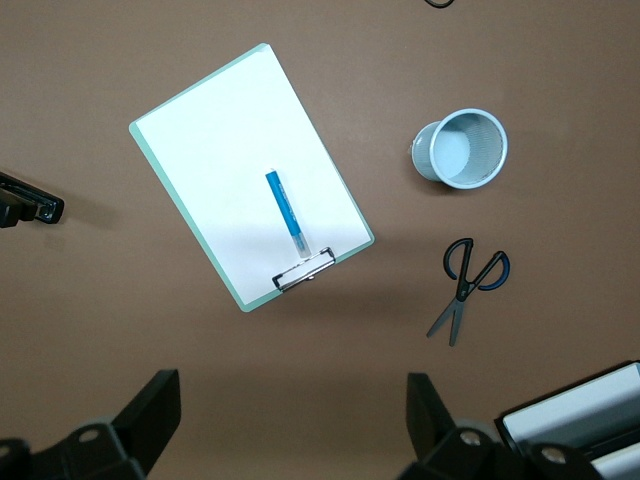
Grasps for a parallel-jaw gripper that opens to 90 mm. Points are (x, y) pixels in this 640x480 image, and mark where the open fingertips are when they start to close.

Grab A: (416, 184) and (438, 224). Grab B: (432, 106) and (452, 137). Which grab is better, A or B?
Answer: B

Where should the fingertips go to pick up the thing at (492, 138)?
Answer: [[457, 169], [473, 197]]

